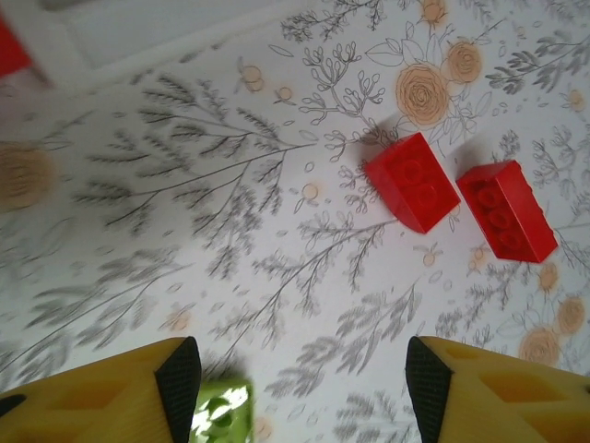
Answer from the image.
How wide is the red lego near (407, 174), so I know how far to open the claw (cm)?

Maybe 3.6 cm.

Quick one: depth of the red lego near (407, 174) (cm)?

Looks like 19.4 cm.

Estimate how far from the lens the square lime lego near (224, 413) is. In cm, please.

The camera is 17.7 cm from the square lime lego near (224, 413).

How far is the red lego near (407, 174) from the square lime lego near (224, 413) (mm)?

Roughly 154 mm.

